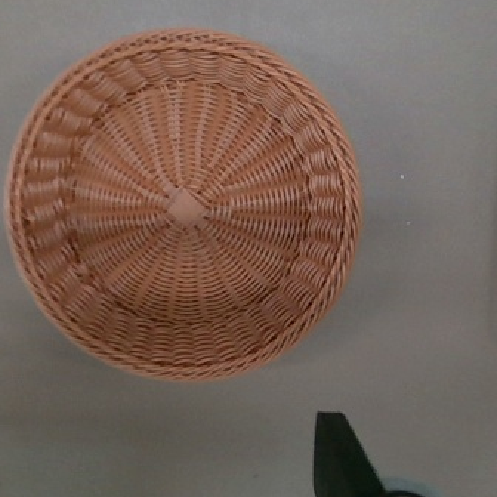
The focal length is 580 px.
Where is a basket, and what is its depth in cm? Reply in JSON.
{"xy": [184, 191], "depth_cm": 51.4}
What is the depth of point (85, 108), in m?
0.487
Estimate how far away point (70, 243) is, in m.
0.528
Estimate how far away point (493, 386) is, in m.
0.553
